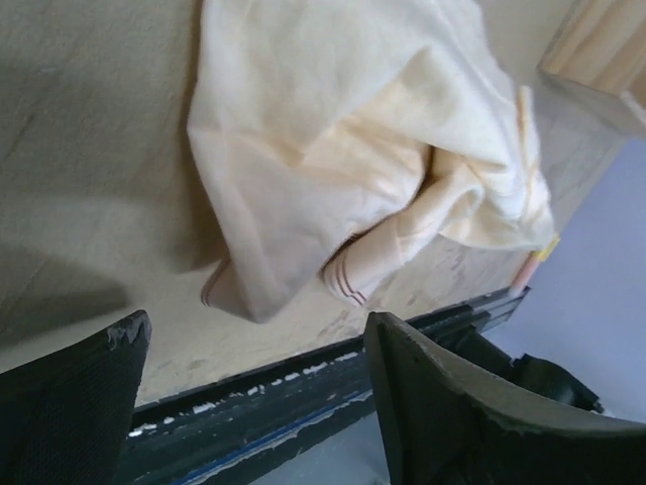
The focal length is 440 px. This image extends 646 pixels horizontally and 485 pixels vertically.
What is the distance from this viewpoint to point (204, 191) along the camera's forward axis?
0.145 metres

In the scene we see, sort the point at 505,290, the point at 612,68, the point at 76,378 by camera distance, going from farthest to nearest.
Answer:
the point at 505,290
the point at 612,68
the point at 76,378

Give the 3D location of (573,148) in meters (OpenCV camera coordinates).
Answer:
(0.257, -0.097, 0.465)

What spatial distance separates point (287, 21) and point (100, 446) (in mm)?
124

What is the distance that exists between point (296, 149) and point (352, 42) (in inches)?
1.40

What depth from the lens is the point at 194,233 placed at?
6.00 inches

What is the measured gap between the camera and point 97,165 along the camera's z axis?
112 millimetres

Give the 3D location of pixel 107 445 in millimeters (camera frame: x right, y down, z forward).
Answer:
(-58, 55, 112)

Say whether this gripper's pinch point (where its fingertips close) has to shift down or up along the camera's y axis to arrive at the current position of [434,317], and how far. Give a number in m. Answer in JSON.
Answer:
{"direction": "down", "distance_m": 0.053}

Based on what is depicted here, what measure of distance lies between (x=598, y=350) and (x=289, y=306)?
67.4 centimetres

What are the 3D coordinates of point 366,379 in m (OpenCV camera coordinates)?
(0.039, 0.124, 0.396)

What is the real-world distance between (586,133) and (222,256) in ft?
1.480

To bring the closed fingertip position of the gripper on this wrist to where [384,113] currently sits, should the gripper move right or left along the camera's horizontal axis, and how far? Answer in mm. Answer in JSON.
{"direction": "right", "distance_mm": 41}

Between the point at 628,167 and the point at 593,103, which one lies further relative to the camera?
the point at 628,167

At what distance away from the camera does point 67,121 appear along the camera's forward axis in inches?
3.98

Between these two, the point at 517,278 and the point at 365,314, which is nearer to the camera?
the point at 365,314

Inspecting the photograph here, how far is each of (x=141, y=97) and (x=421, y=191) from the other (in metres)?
0.129

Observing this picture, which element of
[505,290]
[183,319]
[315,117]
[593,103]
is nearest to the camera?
[315,117]

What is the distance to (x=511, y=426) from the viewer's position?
67mm

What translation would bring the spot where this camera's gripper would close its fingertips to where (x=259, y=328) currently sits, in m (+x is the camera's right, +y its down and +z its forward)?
(-0.014, 0.018, 0.077)

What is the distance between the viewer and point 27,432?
0.248 ft

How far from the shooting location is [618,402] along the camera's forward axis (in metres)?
0.699

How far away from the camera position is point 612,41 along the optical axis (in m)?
0.261

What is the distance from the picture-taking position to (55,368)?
0.088 metres

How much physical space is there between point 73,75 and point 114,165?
2.6 centimetres

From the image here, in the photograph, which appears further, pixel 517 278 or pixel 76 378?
pixel 517 278

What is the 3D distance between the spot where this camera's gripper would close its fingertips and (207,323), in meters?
0.053
